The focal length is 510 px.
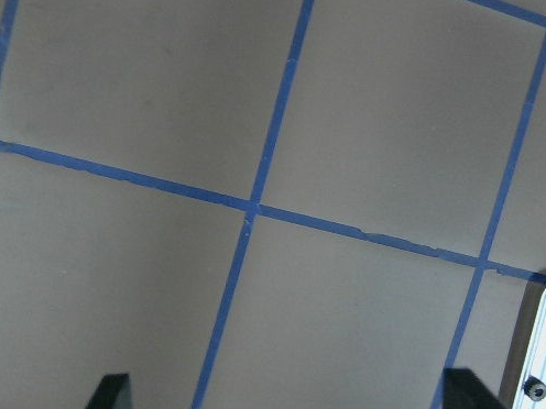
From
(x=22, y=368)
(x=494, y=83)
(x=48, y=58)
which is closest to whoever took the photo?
(x=48, y=58)

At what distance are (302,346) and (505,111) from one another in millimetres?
299

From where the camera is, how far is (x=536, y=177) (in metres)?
0.518

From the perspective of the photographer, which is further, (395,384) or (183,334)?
(395,384)

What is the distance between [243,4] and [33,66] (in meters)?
0.186

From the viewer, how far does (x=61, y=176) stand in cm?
43.4

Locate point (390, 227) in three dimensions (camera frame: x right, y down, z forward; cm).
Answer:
(11.2, 2.2, 49.7)

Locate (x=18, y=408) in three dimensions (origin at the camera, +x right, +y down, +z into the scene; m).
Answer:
(-0.233, 0.187, 0.457)

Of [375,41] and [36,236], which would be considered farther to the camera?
[375,41]

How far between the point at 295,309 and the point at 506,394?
250 mm

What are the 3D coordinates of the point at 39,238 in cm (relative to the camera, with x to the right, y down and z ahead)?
(-20.4, 2.9, 43.8)

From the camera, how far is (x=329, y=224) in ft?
1.593

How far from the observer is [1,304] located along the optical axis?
440mm

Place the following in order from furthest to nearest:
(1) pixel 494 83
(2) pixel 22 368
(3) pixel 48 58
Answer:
(1) pixel 494 83 → (2) pixel 22 368 → (3) pixel 48 58

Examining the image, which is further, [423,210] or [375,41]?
[423,210]

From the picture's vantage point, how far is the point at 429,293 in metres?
0.515

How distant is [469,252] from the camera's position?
516 mm

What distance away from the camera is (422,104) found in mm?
484

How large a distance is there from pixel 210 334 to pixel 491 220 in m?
0.295

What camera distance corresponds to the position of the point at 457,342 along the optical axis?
53.0 cm

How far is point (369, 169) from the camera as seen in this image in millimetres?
484

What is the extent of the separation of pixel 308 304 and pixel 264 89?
0.206 meters

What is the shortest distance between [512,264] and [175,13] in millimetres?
404
